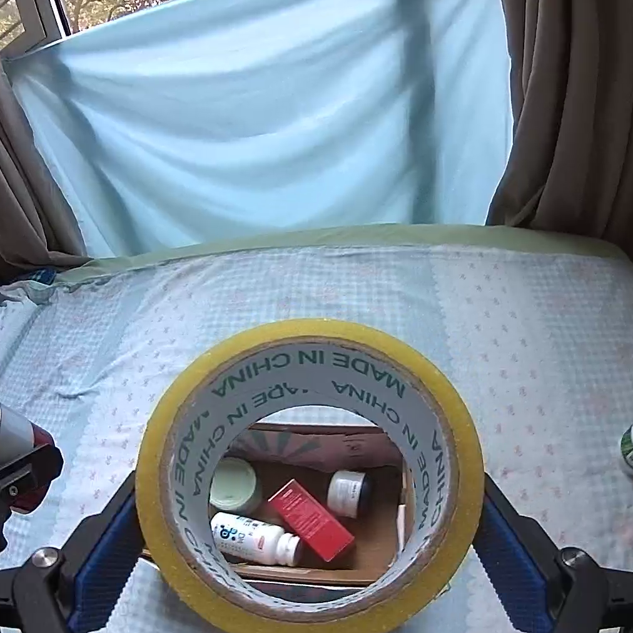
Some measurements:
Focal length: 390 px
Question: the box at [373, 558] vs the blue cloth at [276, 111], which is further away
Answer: The blue cloth

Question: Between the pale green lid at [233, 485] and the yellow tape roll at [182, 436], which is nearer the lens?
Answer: The yellow tape roll

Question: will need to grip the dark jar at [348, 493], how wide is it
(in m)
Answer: Roughly 0.048 m

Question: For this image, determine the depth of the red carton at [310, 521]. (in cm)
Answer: Roughly 40.0 cm

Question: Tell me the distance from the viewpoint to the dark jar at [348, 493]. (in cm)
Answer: Roughly 39.9 cm

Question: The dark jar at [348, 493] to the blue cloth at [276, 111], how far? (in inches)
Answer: Roughly 32.7 in

